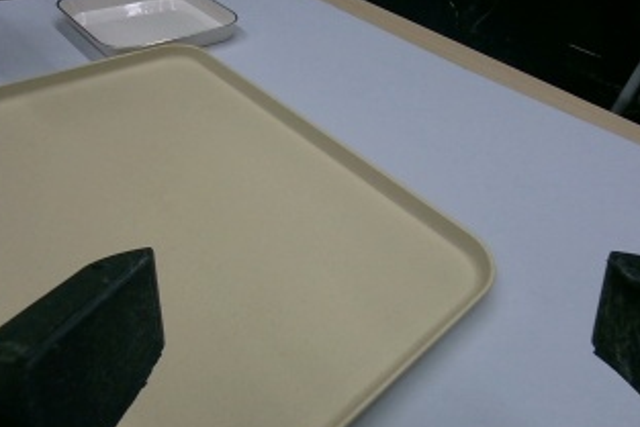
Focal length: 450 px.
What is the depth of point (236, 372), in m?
0.219
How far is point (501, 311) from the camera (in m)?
0.260
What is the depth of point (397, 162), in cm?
35.3
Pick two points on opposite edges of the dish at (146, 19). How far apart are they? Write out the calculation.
Real size ≈ 16.3 cm
Edges: (70, 25), (234, 25)
Size in pixels = 234 - 70 = 164 px
